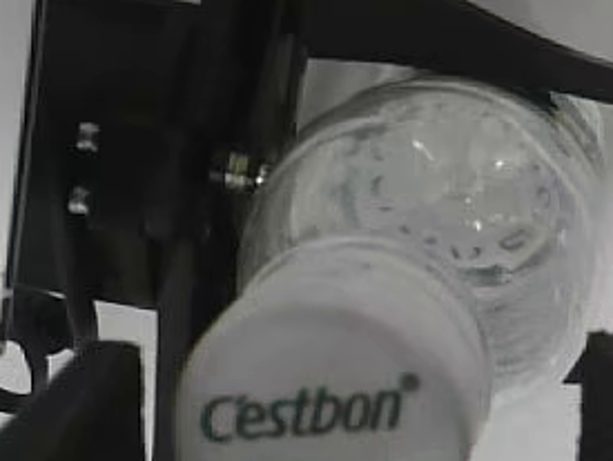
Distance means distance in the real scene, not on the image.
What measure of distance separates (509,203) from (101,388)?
1.95 inches

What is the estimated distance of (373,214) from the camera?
0.409 ft

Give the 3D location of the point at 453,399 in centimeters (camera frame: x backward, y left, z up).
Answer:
(-8.0, -1.1, -1.2)

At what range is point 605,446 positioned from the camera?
0.350 feet

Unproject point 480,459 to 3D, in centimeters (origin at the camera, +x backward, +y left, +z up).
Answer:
(-20.4, -3.2, -4.3)

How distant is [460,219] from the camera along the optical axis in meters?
0.124

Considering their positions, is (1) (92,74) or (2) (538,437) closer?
(1) (92,74)

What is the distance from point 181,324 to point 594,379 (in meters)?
0.067

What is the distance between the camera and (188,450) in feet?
0.276

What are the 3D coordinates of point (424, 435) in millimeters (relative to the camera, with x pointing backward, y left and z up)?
(-79, -9, -15)

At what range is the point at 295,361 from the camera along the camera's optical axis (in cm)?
8.0

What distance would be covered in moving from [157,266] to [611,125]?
82 mm

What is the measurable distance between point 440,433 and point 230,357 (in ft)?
0.054

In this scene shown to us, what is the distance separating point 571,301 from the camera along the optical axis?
0.419ft

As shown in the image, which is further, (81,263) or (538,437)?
(538,437)

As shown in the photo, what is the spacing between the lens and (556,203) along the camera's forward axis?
0.125 m

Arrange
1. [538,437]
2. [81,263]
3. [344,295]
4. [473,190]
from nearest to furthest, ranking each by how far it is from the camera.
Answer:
[344,295]
[473,190]
[81,263]
[538,437]

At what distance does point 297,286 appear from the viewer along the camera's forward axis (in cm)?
8.3

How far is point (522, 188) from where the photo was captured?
0.407 feet

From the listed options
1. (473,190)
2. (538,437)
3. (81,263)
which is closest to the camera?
(473,190)

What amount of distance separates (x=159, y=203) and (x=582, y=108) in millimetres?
70
